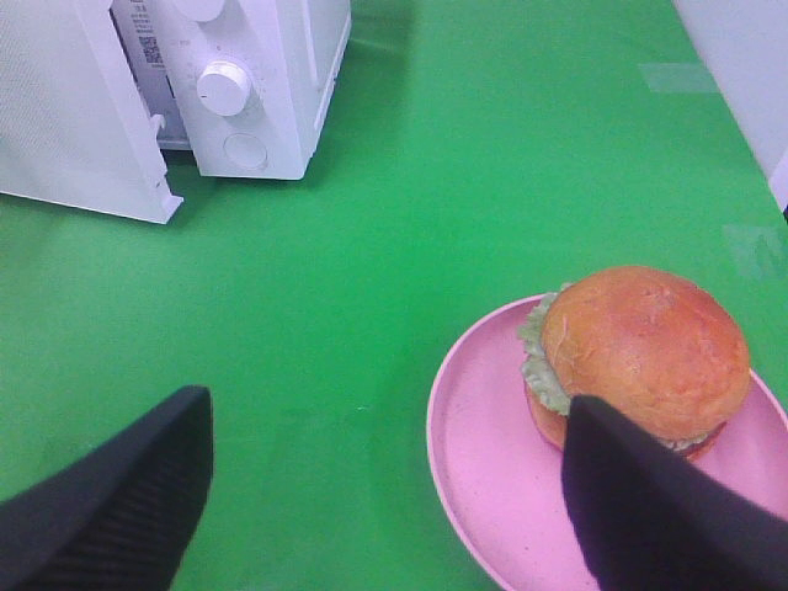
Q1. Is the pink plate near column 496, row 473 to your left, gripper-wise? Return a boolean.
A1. False

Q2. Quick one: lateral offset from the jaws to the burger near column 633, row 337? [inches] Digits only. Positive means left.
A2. -4.8

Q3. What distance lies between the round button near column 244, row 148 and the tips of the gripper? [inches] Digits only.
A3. 16.5

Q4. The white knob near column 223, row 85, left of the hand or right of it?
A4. left

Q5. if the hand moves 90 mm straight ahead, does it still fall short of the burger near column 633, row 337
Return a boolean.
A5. True

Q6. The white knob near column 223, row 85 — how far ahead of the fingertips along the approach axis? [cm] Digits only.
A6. 36.1

